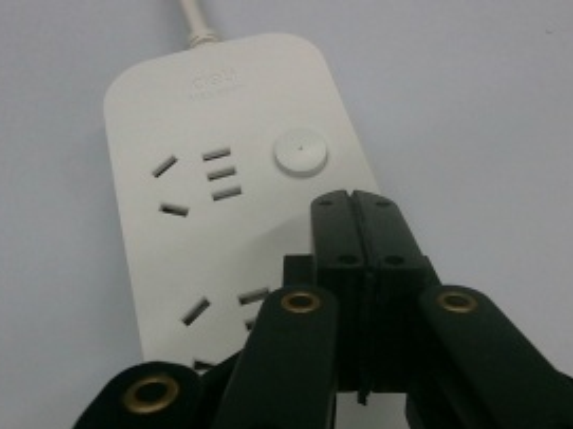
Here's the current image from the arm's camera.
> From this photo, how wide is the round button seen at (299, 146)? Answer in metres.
0.014 m
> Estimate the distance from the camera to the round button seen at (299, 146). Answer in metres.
0.123 m
